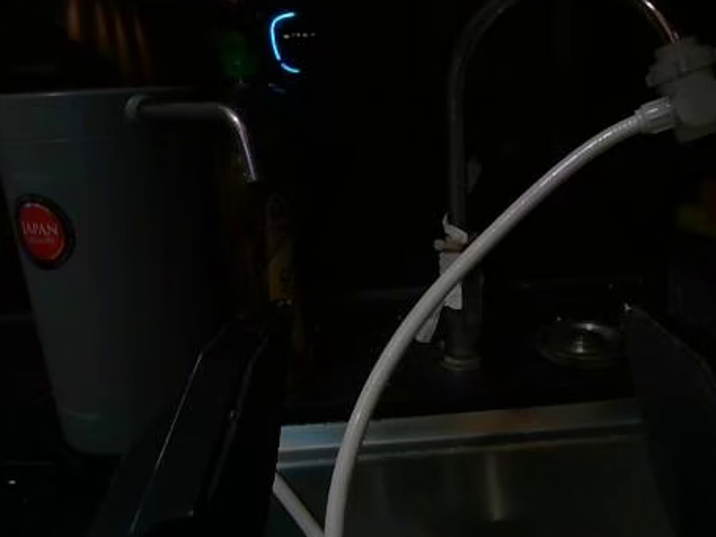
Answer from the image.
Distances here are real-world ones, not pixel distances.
the spot at pixel column 284, row 490–the spot at pixel column 167, row 234 distance - 7.7 inches
far object the spot at pixel column 284, row 490 vs the spot at pixel column 358, row 294 - The spot at pixel column 358, row 294
distance from camera to the spot at pixel column 520, row 426 - 18.5 inches
the spot at pixel column 3, row 126 depth from viewpoint - 15.7 inches
